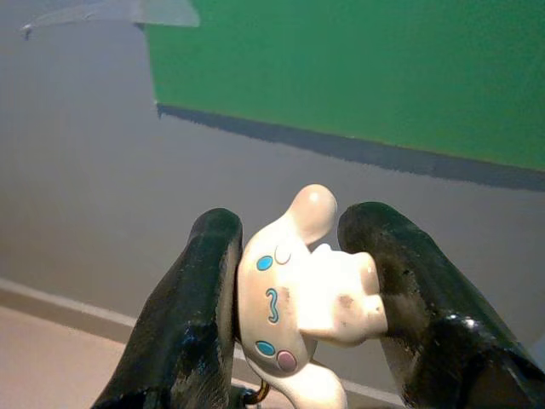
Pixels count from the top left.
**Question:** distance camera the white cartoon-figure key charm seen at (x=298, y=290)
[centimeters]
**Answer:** 7.5

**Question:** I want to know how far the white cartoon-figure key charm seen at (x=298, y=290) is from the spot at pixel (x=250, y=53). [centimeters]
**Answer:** 33.1

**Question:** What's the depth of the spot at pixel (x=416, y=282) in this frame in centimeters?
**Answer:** 6.3

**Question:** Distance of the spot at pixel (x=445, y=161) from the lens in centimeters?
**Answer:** 36.1

